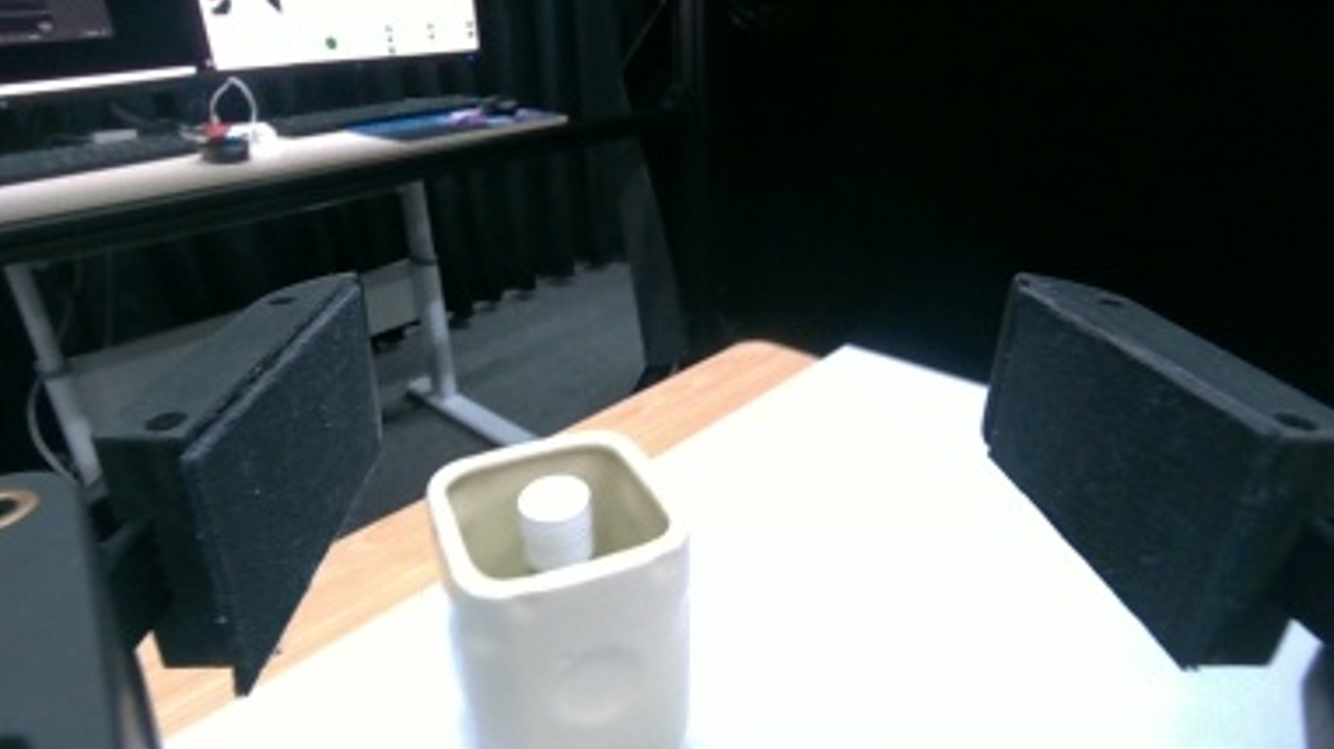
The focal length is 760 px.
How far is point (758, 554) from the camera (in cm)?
40.2
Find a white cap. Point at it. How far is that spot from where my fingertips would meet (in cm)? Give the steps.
Where the fingertips would meet: at (694, 360), depth ≈ 11.2 cm
White cap: at (558, 530), depth ≈ 27.0 cm
Forward = object depth − fingertip depth = 27.0 − 11.2 = 15.8 cm
Right of the fingertips ≈ -3.4 cm
Down from the fingertips ≈ 6.3 cm
Straight-line distance = √(forward² + right² + down²) = √(15.8² + (-3.4)² + 6.3²) = 17.3 cm
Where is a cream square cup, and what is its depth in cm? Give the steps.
Location: (568, 635)
Opposite edges: (452, 624), (687, 586)
Size in the image = √((687 − 452)² + (624 − 586)²) = 238 px
True size ≈ 7.7 cm
Distance = focal length × true size ÷ size in the image = 760 × 7.7 ÷ 238 = 24.6 cm
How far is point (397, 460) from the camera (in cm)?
171.4
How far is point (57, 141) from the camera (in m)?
1.30
